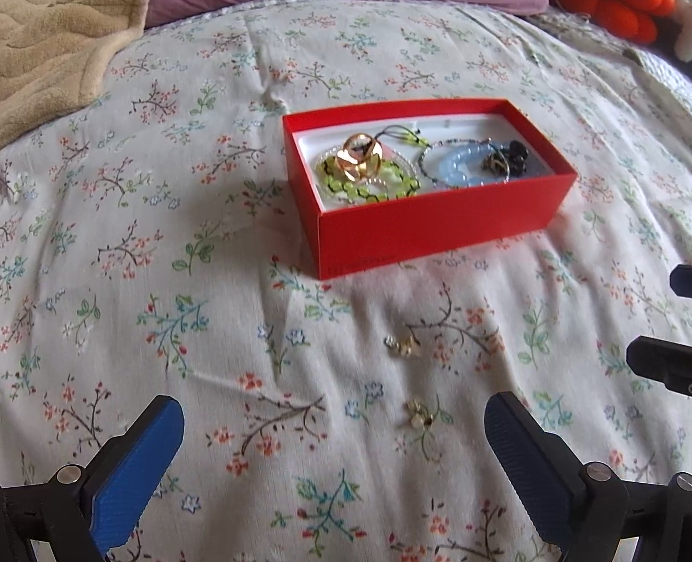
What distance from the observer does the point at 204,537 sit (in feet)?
0.414

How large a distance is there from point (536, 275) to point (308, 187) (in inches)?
6.19

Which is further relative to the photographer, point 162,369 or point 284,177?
point 284,177

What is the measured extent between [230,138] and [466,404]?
261 millimetres

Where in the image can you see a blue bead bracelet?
[456,174]

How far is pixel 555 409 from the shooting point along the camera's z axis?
0.168 metres

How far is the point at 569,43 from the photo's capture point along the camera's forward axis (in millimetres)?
461

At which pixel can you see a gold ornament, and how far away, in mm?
(358,156), 210 mm

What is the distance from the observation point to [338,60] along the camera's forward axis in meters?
0.334

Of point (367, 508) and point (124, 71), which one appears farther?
point (124, 71)

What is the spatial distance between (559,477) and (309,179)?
0.165m

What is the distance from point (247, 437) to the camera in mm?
156

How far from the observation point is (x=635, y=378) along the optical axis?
17.1 cm

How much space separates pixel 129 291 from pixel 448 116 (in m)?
0.254

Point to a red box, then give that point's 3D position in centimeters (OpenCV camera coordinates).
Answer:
(439,219), at (5.3, -3.4, 19.6)

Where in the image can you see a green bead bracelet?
[370, 187]

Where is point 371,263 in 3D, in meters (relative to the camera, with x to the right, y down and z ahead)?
(0.015, -0.010, 0.212)

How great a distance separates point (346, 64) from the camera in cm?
33.3

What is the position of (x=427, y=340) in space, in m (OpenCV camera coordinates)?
(0.044, 0.032, 0.190)

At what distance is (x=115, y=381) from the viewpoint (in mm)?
168

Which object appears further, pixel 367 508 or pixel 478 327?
pixel 478 327
